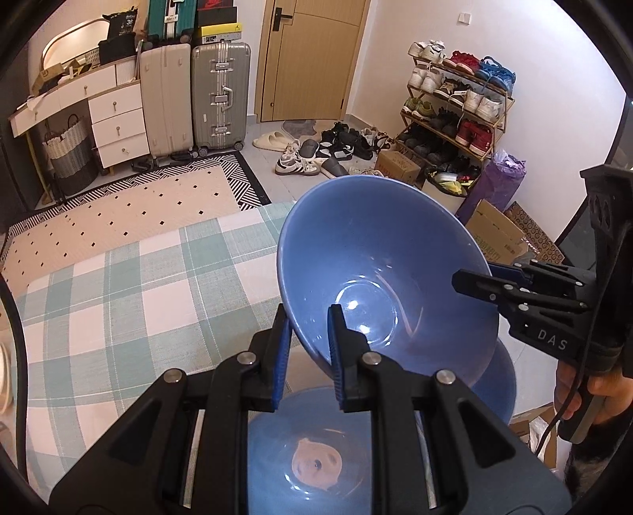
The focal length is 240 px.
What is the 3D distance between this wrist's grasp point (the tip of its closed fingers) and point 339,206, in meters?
0.10

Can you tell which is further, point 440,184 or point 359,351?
point 440,184

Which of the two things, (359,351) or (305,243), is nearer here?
(359,351)

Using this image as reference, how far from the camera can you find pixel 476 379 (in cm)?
12.8

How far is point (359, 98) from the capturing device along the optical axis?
2.42m

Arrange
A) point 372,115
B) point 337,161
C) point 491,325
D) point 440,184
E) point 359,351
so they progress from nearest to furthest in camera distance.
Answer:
point 359,351
point 491,325
point 440,184
point 337,161
point 372,115

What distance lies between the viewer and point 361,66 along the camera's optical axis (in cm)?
217.1

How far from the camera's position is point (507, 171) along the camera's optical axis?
1035mm

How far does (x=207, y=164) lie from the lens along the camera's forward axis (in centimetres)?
166.0

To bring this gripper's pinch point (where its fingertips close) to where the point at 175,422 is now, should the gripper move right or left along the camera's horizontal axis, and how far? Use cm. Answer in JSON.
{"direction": "left", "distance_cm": 4.1}

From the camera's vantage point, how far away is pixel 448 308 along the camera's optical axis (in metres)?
0.20

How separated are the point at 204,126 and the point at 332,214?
1.76 meters

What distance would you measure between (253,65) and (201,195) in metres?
1.43

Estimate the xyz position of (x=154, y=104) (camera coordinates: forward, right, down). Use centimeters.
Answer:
(117.5, -105.0, -96.9)

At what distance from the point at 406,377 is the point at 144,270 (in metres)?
0.44

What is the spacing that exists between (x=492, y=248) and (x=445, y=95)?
1.06m

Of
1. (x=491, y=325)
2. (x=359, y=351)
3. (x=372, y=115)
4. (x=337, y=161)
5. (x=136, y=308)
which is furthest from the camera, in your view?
(x=372, y=115)

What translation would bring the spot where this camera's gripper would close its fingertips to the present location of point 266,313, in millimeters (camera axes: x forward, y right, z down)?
(228, -68, 65)

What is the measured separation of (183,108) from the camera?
131.6 cm

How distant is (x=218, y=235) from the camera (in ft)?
1.48

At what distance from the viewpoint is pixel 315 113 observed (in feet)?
8.18

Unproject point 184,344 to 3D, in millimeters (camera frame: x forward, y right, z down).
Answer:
(299, -182, 139)

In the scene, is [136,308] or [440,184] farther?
[440,184]

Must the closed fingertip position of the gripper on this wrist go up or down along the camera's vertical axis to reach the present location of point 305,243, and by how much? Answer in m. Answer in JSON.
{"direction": "up", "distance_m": 0.038}

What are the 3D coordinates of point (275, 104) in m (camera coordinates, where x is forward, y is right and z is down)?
(2.215, -0.364, -1.499)

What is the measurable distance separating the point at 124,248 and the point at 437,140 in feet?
6.70

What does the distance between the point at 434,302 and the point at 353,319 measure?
0.08 metres
